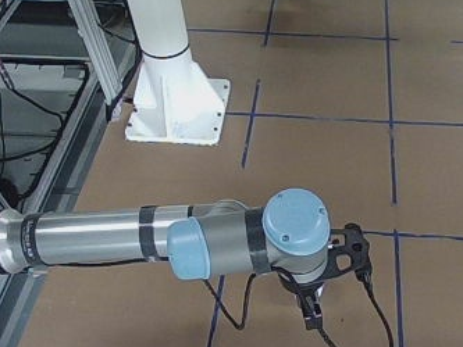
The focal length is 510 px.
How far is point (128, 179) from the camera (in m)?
1.343
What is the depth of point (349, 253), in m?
0.732
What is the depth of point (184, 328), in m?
1.096
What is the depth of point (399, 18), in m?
1.782
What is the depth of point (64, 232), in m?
0.716
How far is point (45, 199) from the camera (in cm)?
225.9
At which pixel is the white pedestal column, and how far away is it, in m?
(173, 100), 1.371 m
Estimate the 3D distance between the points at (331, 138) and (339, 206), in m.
0.248
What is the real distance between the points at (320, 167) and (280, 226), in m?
0.807
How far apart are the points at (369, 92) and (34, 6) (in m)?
2.887
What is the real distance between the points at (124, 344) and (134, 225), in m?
0.445
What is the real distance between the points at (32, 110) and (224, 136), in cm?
164.4
